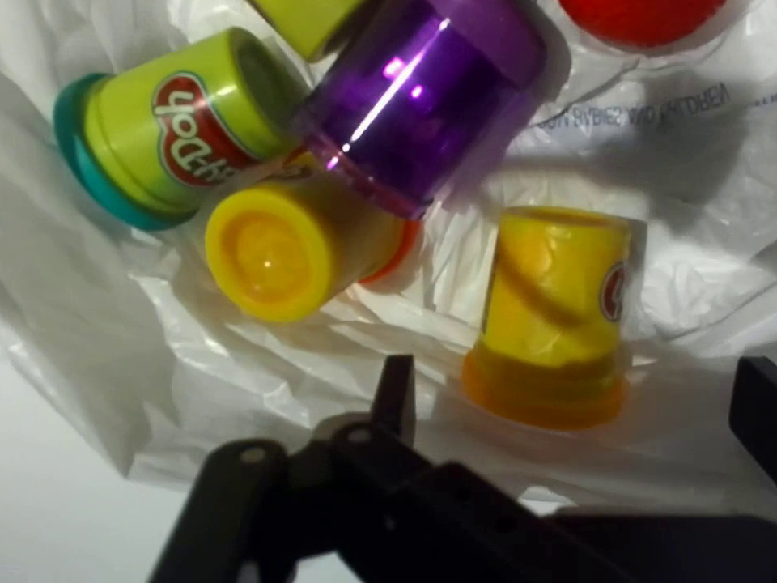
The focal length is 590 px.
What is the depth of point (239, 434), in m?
0.19
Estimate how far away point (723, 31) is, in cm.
15.1
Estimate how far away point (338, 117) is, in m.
0.15
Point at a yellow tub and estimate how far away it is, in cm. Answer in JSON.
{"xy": [554, 283], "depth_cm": 15.7}
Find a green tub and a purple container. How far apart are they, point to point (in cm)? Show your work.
Green tub: at (161, 133), depth ≈ 16.1 cm
Purple container: at (436, 106), depth ≈ 14.3 cm
Gap across the image ≈ 7.5 cm
Depth gap = 16.1 − 14.3 = 1.8 cm
Distance = √(gap across the image² + depth gap²) = √(7.5² + 1.8²) = 7.7 cm
